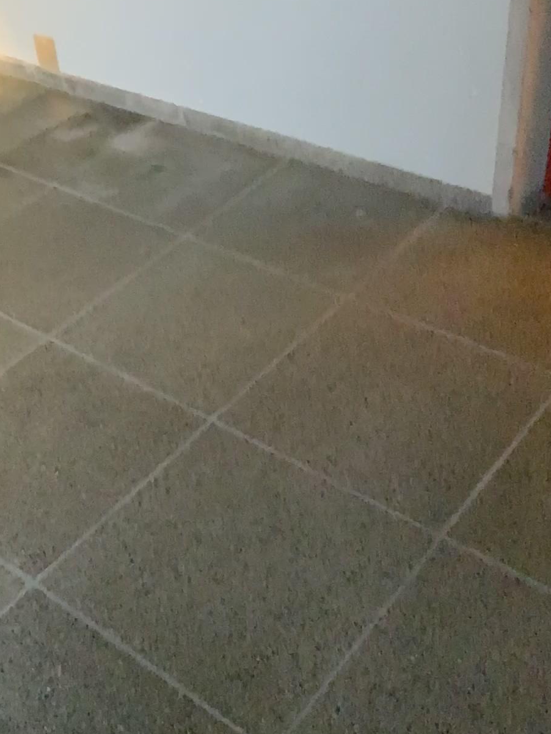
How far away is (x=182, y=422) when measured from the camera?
8.97 ft

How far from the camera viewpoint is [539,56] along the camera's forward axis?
304 centimetres

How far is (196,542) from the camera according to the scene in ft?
7.93

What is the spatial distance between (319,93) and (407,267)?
809 mm

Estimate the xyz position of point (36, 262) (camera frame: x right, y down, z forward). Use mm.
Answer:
(-843, -368, 3400)

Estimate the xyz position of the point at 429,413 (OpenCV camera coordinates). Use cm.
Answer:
(42, 13, 269)

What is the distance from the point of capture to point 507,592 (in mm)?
2235

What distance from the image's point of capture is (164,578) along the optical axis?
7.66ft

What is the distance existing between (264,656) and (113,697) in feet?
1.11

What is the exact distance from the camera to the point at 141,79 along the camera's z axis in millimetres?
4133

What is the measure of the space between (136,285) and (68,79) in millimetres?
1622

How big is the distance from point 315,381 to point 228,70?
5.15ft

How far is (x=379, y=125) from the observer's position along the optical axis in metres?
3.49

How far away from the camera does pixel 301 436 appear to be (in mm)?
2657

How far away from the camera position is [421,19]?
10.3ft

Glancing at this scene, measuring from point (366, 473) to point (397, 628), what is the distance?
469mm

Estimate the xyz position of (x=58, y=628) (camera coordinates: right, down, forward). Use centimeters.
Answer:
(-50, 61, 224)
